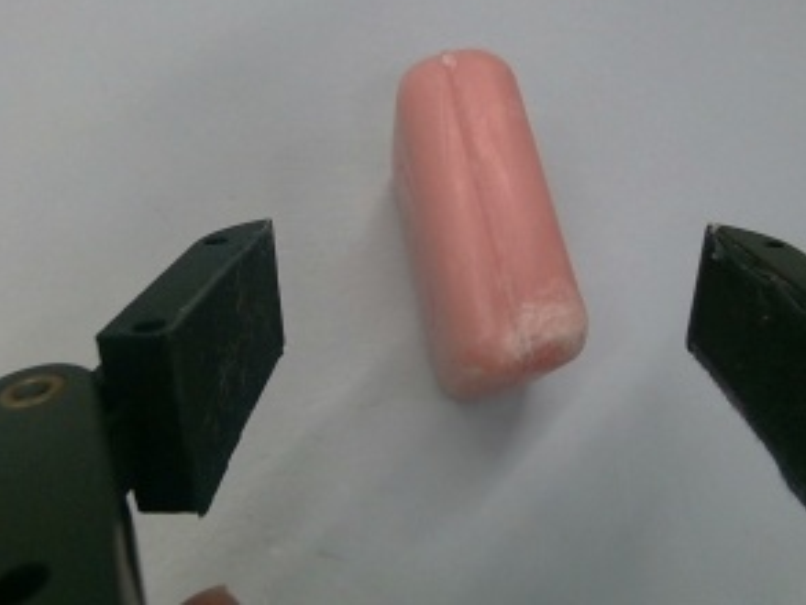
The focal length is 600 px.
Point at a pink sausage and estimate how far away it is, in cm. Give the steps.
Location: (491, 221)
Opposite edges: (439, 56), (520, 382)
Size in pixels = √((520 - 439)² + (382 - 56)²) = 336 px
Physical size ≈ 7.7 cm
Depth = focal length · physical size / size in pixels = 600 · 7.7 / 336 = 13.8 cm
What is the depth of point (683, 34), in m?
0.215
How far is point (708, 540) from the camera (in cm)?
16.2
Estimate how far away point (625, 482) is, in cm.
16.5
